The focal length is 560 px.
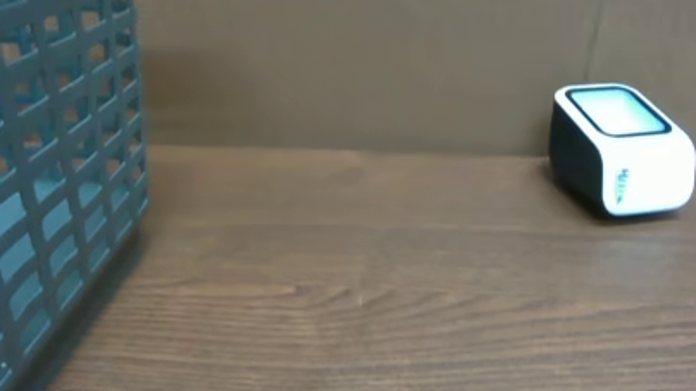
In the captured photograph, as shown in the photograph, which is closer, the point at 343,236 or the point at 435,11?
the point at 343,236

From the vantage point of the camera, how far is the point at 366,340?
1.155 ft

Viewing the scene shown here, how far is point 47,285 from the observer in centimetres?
29.3

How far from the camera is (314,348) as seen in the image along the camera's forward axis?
0.346m

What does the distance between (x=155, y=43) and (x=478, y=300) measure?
441 millimetres

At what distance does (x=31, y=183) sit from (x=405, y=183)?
34.7 centimetres

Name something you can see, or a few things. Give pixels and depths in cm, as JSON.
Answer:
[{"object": "white scanner", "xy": [622, 148], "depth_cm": 45.6}]

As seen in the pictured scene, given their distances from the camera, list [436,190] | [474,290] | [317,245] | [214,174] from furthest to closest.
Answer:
[214,174], [436,190], [317,245], [474,290]

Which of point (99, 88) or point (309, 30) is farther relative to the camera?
point (309, 30)

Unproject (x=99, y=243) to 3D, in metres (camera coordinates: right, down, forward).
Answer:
(-0.153, 0.030, 0.348)

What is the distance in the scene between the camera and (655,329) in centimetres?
35.5

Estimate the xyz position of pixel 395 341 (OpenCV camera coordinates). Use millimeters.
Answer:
(30, 93, 350)

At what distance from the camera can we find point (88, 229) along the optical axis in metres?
0.336

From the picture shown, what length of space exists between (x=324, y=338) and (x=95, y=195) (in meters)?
0.164

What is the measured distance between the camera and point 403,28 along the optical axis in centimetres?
57.2

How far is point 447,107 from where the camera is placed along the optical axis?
1.976 feet

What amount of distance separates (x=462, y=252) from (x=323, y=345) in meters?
0.150

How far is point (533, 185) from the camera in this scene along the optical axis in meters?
0.542
